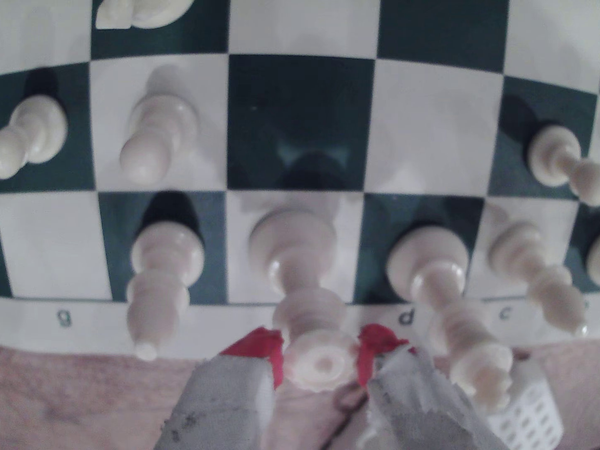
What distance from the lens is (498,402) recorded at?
3.87 inches

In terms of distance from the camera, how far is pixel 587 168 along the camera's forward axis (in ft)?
0.385

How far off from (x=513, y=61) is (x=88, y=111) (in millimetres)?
119

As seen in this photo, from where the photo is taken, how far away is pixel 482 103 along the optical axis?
134 mm

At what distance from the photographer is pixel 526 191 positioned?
5.79 inches

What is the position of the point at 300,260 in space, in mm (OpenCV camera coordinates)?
(0, 9, 134)

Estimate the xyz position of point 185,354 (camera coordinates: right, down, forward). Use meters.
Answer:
(-0.038, 0.043, 0.163)

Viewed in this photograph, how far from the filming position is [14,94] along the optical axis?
0.120 metres

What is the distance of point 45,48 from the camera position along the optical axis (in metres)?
0.115

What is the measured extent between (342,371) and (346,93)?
70mm

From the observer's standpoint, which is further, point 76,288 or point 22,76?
point 76,288

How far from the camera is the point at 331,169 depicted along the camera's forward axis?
13.9 cm

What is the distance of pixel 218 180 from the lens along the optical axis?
5.44 inches

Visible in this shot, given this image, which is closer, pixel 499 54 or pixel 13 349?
pixel 499 54

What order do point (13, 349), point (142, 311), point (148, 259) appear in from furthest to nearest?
1. point (13, 349)
2. point (148, 259)
3. point (142, 311)

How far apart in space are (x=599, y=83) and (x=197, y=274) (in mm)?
139

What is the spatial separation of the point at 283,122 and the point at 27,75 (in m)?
0.075

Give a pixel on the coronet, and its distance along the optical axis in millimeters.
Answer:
(319, 361), 110 millimeters
